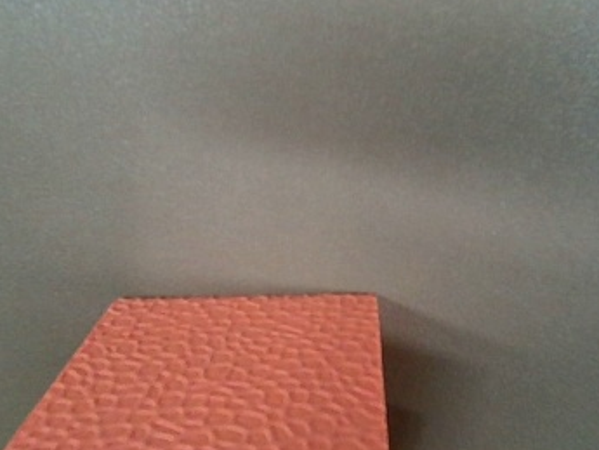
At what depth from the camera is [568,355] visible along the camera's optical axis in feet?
0.49

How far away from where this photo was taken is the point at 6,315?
158mm

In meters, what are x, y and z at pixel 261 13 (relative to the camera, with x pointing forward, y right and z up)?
(0.131, -0.007, 0.041)

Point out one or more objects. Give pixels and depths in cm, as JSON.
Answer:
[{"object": "orange block", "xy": [224, 395], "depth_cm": 11.6}]

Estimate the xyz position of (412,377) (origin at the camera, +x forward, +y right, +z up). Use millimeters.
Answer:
(154, 26, -35)

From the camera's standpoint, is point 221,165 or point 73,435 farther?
point 221,165

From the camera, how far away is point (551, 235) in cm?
14.0

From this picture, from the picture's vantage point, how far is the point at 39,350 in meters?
0.16

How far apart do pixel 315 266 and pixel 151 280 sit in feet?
0.12

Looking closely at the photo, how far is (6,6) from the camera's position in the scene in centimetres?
13.5

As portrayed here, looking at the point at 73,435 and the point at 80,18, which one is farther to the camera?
the point at 80,18

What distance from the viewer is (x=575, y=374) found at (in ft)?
0.49

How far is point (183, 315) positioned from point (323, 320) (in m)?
0.03

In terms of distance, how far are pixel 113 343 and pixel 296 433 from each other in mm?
48

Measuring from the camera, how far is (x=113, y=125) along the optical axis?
14.1 centimetres

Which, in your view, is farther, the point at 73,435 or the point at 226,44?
the point at 226,44

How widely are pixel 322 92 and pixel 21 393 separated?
4.12 inches

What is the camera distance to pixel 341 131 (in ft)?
0.45
